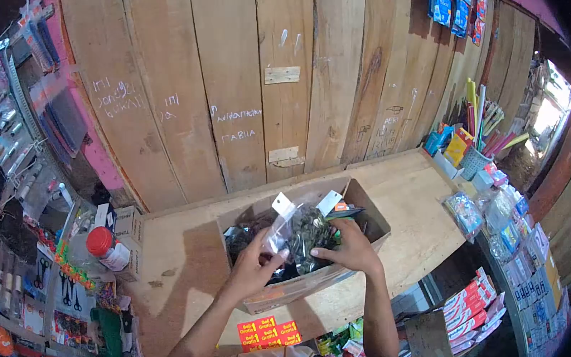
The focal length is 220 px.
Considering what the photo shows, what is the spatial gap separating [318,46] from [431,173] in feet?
2.96

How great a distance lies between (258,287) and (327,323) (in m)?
0.41

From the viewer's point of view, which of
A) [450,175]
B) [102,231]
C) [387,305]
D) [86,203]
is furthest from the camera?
[450,175]

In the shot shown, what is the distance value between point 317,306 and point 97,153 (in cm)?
89.7

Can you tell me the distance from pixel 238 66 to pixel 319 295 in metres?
0.77

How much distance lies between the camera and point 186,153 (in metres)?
0.75

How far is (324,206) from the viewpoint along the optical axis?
1.803 feet

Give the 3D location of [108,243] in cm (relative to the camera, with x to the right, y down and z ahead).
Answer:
(-50.3, 18.4, 45.6)

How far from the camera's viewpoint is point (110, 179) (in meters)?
0.61

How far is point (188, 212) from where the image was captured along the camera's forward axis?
831 millimetres

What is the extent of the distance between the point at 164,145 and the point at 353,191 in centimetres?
64.4

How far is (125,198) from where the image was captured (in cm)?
69.8

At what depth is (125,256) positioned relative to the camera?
0.52 m

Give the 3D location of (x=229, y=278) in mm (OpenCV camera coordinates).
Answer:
(-94, 174, 343)

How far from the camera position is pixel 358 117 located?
89.0cm

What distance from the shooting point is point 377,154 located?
43.47 inches

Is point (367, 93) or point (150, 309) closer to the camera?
point (150, 309)

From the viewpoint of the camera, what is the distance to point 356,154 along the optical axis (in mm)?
1047

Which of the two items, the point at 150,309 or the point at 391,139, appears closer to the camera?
the point at 150,309

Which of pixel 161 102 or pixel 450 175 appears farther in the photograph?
pixel 450 175

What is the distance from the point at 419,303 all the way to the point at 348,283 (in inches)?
45.69

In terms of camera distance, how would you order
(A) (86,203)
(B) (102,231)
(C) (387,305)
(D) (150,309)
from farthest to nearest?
1. (A) (86,203)
2. (D) (150,309)
3. (B) (102,231)
4. (C) (387,305)

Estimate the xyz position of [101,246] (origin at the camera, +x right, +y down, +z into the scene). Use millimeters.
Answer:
(-519, 194, 438)
